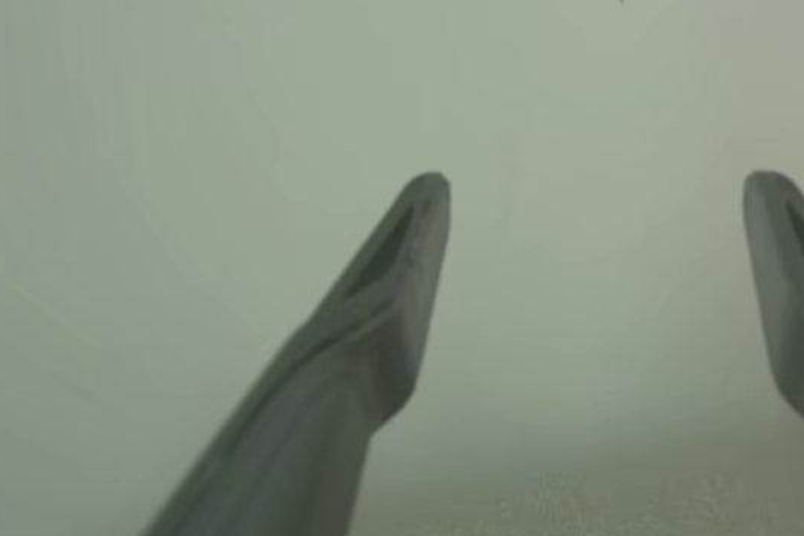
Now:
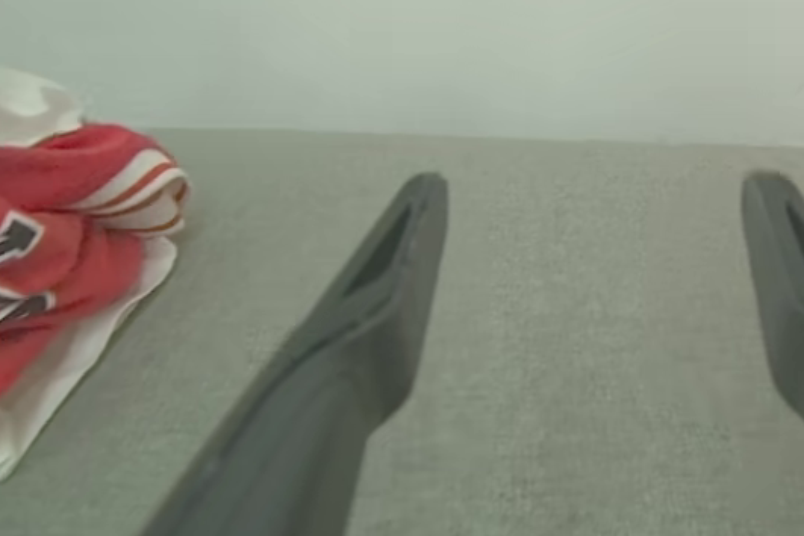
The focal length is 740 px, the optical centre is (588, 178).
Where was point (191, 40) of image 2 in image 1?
[183, 378]
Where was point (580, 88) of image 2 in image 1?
[625, 364]
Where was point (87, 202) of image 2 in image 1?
out of view
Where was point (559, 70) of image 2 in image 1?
[599, 348]
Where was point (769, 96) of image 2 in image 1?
out of view
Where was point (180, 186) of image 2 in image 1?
out of view
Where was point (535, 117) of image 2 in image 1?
[578, 402]
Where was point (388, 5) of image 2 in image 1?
hidden
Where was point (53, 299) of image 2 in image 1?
out of view
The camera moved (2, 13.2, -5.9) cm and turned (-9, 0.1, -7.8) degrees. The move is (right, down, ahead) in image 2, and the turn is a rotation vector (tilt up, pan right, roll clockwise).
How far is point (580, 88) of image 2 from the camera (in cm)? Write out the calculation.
Match in image 1: (625, 364)
Lens distortion: small
Without the rotation = (625, 364) rotated by (9, -0.1, 7.8) degrees = (606, 248)
Parallax in y = 248 - 88 = 160 px
Pixels from centre = 248 - 178 = 70 px
Depth = (focal length × move down - pixels from centre × move ahead) / parallax = (740 × 13.2 - 70 × (-5.9)) / 160 = (9768 - (-413)) / 160 = 10181 / 160 = 63.6 cm
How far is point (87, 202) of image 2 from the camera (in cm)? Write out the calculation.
Match in image 1: out of view, so can't triangulate
Estimated depth ≈ 27.0 cm
